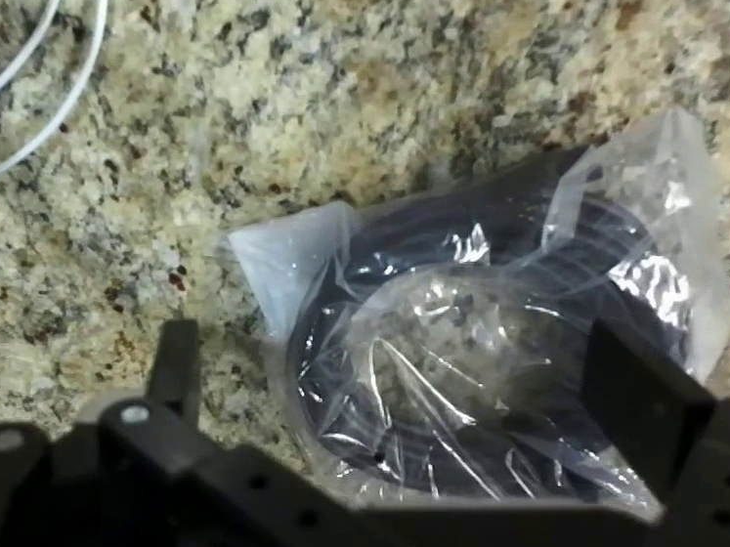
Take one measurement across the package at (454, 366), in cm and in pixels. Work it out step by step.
True size ~ 15.0 cm
Edges: (289, 412), (729, 292)
Apparent size = sqrt((729 - 289)**2 + (412 - 292)**2) = 456 px
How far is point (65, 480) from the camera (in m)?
0.11
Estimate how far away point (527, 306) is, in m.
0.25
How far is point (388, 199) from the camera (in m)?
0.25
